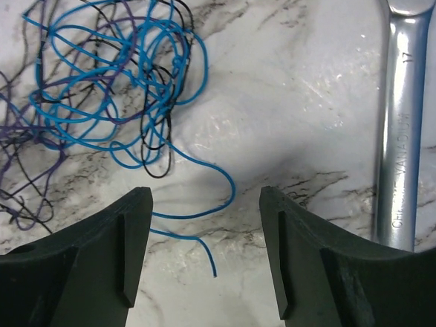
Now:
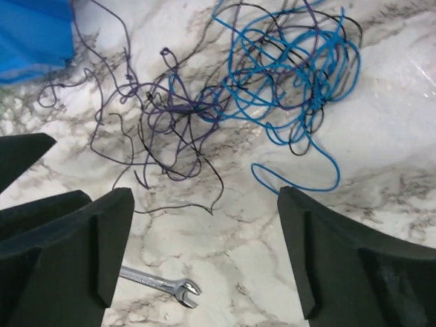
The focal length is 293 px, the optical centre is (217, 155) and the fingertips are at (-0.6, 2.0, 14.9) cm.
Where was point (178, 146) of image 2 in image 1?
[23, 185]
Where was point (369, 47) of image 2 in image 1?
[215, 34]
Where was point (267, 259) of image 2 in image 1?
[151, 313]
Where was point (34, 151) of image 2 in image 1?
out of view
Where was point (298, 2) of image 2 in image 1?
out of view
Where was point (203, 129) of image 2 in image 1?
[51, 159]
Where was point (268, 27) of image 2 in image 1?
[96, 22]
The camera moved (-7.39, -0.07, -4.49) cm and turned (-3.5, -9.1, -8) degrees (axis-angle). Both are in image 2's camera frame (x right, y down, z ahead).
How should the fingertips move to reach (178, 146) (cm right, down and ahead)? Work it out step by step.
In image 1: (23, 185)
Lens distortion: small
Corrected for the turn = (23, 185) rotated by (3.5, 9.1, 8) degrees = (83, 143)
Disparity in x = 83 - 178 = -95 px
Pixels from centre = 83 - 217 = -134 px
Depth = (focal length * move right - pixels from centre * move ahead) / disparity = (293 * (-7.39) - (-134) * (-4.49)) / (-95) = (-2165.27 - 601.66) / (-95) = -2766.93 / (-95) = 29.1 cm
Right of the camera = (x - centre x) * depth / focal length = (178 - 217) * 29.1 / 293 = -3.9 cm
Down from the camera = (y - centre y) * depth / focal length = (146 - 155) * 29.1 / 293 = -0.9 cm
From the fingertips = (right, down, depth) - fingertips = (-3.9, -0.9, 29.1) - (-0.6, 2.0, 14.9) = (-3.3, -2.9, 14.2) cm
Is that point where the fingertips would close? no
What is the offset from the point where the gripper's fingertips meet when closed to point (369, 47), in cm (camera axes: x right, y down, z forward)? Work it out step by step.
In image 1: (215, 34)
Lens distortion: small
Corrected for the turn = (215, 34) rotated by (3.5, 9.1, 8) degrees = (281, 15)
Disparity in x = 281 - 369 = -88 px
Pixels from centre = 281 - 217 = 64 px
Depth = (focal length * move right - pixels from centre * move ahead) / disparity = (293 * (-7.39) - 64 * (-4.49)) / (-88) = (-2165.27 - (-287.36)) / (-88) = -1877.91 / (-88) = 21.3 cm
Right of the camera ≈ 11.2 cm
Down from the camera ≈ -8.0 cm
From the fingertips = (right, down, depth) - fingertips = (11.2, -8.0, 21.3) - (-0.6, 2.0, 14.9) = (11.8, -10.0, 6.4) cm
Is that point where the fingertips would close? no
